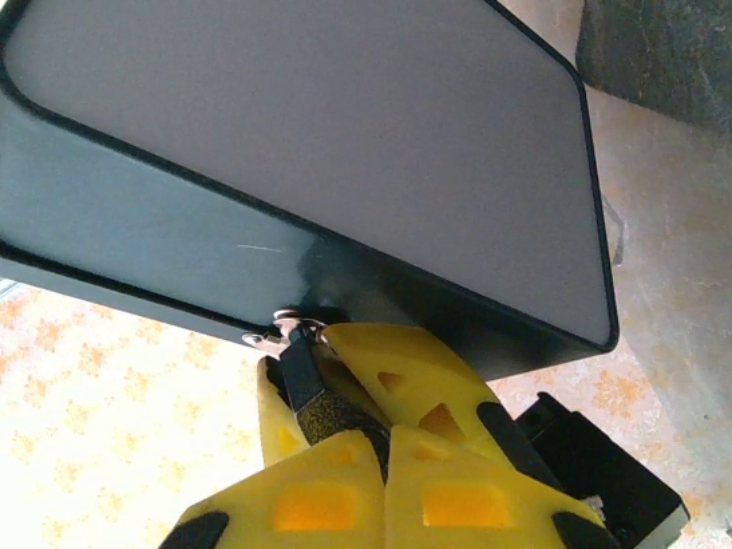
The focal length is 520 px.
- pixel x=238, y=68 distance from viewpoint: 0.098 m
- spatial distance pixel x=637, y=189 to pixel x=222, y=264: 0.182 m
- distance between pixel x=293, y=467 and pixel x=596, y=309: 0.096 m
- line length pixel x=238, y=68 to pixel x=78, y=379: 0.871 m
